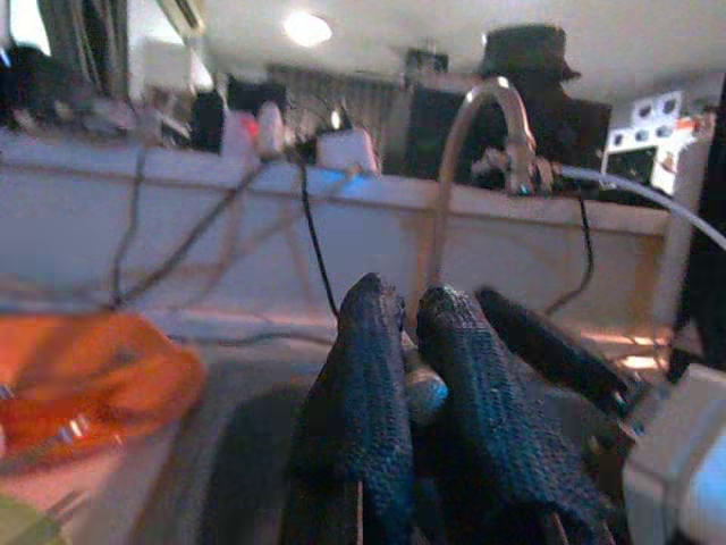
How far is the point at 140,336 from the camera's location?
0.43 m

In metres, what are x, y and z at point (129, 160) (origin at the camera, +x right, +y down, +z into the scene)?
(-0.267, -0.126, 0.507)

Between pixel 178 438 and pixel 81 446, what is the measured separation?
2.67 inches

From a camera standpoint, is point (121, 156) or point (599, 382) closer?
point (599, 382)

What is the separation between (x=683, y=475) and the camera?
0.11 m

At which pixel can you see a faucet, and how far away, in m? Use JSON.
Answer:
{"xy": [520, 145], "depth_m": 0.380}

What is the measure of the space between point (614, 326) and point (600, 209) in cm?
18.6

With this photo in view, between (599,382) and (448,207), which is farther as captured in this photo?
(448,207)

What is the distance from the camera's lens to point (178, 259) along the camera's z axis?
0.55 meters

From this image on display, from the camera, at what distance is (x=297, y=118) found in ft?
1.92

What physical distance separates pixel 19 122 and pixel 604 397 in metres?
0.56

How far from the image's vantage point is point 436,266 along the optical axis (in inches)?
22.41

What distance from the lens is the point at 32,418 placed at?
30.6 centimetres

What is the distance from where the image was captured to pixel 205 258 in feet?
1.83

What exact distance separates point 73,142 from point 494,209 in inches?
19.83

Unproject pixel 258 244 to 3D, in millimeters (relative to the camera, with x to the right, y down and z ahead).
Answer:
(-138, -35, 571)

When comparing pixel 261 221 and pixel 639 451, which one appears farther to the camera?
pixel 261 221

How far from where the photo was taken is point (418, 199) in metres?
0.58
